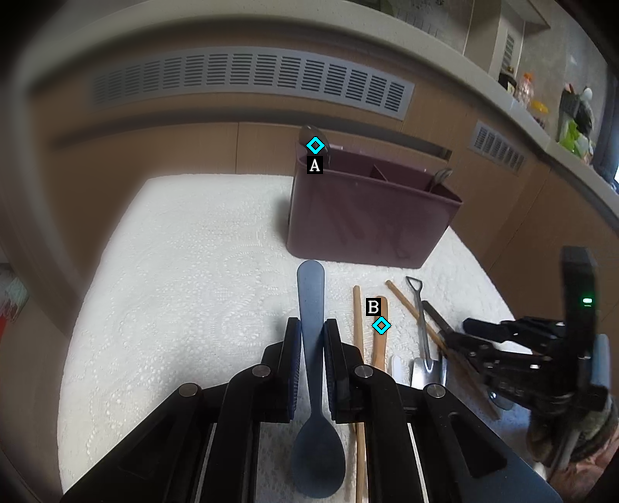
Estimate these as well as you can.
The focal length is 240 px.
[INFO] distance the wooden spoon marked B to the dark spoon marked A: 20 centimeters.
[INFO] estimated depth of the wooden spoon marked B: 21 centimeters.
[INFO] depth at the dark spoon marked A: 23 centimeters.
